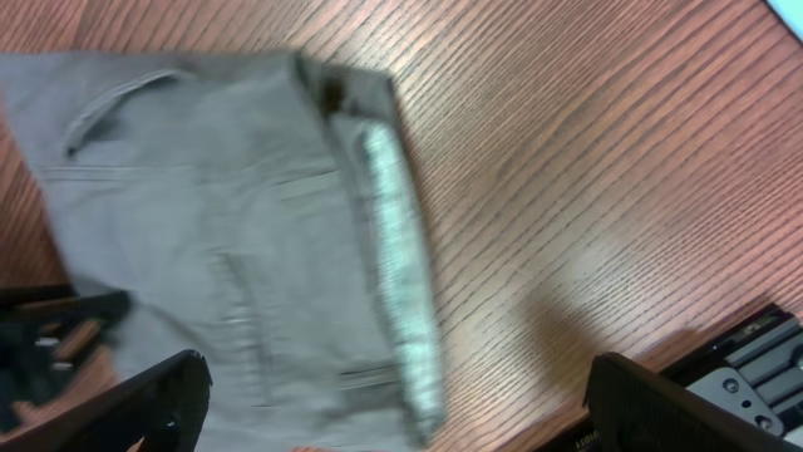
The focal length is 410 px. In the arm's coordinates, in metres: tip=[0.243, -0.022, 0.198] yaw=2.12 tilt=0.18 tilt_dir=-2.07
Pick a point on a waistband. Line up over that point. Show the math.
Waistband: pixel (395, 265)
Spot straight below the gripper: (425, 195)
Offset right in the image: about -0.020 m
Offset up in the image: about -0.050 m
Image right, in the arm's axes = (cos(yaw), sin(yaw)) = (cos(2.12), sin(2.12)) = (-0.522, 0.853)
Image up, in the arm's axes = (-sin(yaw), cos(yaw)) = (-0.853, -0.522)
Move = offset right * image right + offset up * image up = -0.020 * (-0.522, 0.853) + (-0.050) * (-0.853, -0.522) = (0.053, 0.009) m
Goal = tip + move = (0.243, -0.022) + (0.053, 0.009) = (0.296, -0.013) m
Length of the move = sqrt(0.053^2 + 0.009^2) = 0.054 m
Lined up before the move (within 0.02 m)? 0.054 >= 0.02, so no
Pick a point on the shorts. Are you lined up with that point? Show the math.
Shorts: pixel (227, 226)
Spot straight below the gripper: (425, 195)
Offset right in the image: about -0.145 m
Offset up in the image: about -0.025 m
Image right, in the arm's axes = (cos(yaw), sin(yaw)) = (cos(2.12), sin(2.12)) = (-0.522, 0.853)
Image up, in the arm's axes = (-sin(yaw), cos(yaw)) = (-0.853, -0.522)
Move = offset right * image right + offset up * image up = -0.145 * (-0.522, 0.853) + (-0.025) * (-0.853, -0.522) = (0.097, -0.111) m
Goal = tip + move = (0.243, -0.022) + (0.097, -0.111) = (0.340, -0.133) m
Length of the move = sqrt(0.097^2 + (-0.111)^2) = 0.147 m
Lined up (within 0.02 m)? 0.147 >= 0.02, so no
